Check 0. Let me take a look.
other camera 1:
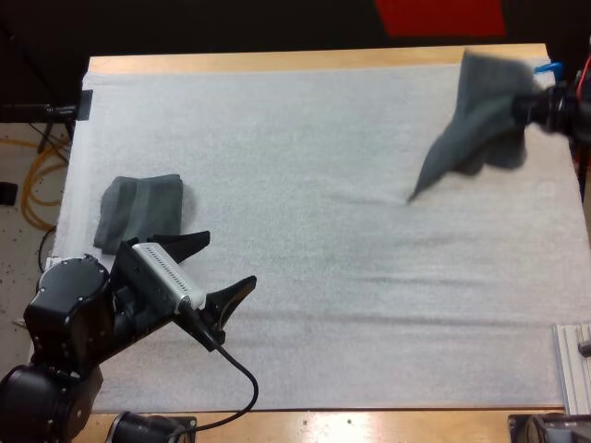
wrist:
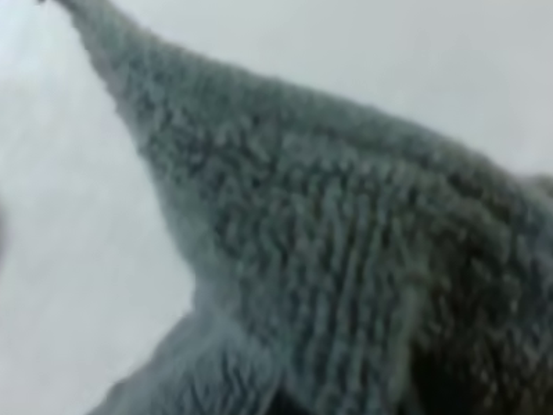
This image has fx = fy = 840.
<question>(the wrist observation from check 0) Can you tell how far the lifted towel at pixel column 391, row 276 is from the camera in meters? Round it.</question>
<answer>0.10 m</answer>
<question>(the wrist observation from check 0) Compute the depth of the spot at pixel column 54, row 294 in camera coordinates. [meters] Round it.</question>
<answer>0.63 m</answer>
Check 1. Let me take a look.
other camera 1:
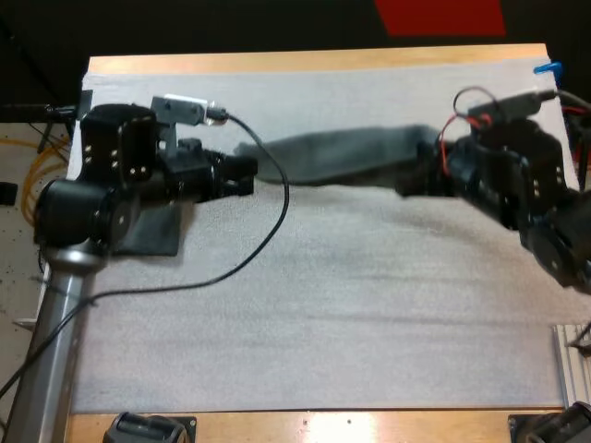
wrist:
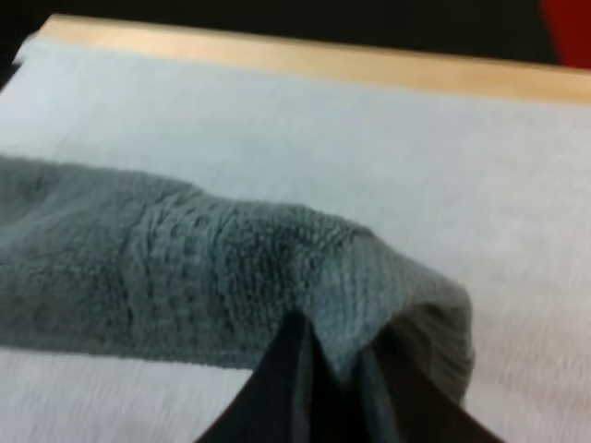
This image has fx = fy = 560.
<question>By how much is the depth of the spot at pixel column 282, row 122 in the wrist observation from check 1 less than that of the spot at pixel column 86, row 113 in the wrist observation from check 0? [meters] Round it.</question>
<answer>0.10 m</answer>
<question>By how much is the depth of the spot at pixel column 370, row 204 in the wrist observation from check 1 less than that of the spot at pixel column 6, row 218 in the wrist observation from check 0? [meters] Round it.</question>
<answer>0.17 m</answer>
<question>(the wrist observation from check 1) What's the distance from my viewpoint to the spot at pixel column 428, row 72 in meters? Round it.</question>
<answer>0.57 m</answer>
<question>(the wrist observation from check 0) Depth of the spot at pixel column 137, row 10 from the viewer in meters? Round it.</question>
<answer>0.68 m</answer>
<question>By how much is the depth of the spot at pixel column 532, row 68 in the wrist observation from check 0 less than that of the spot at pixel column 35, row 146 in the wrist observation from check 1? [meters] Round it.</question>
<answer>0.11 m</answer>
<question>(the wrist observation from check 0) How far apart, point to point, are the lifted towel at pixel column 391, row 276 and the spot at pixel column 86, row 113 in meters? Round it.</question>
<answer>0.60 m</answer>
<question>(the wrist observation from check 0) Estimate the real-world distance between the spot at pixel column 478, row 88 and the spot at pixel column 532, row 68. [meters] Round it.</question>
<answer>0.03 m</answer>
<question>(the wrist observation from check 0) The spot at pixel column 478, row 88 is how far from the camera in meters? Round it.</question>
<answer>0.52 m</answer>
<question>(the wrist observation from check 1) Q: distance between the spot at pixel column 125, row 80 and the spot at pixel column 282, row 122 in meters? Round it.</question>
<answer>0.21 m</answer>
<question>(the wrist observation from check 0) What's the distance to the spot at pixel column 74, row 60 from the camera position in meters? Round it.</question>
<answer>0.70 m</answer>
